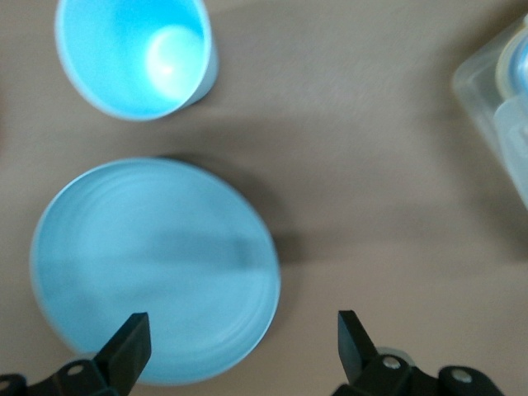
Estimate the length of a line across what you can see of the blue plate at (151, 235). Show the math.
Physical size ≈ 20.8 cm
Edges: (42, 216), (271, 320)
Apparent size = √((271 - 42)² + (320 - 216)²) = 252 px
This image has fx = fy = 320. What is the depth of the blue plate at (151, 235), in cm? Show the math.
Depth = focal length · physical size / apparent size = 320 · 20.8 / 252 = 26.4 cm
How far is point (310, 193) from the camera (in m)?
0.26
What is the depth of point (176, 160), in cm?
25.8
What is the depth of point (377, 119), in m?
0.24
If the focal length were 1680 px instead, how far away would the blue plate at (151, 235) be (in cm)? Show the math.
Depth = focal length · physical size / apparent size = 1680 · 20.8 / 252 = 138.7 cm
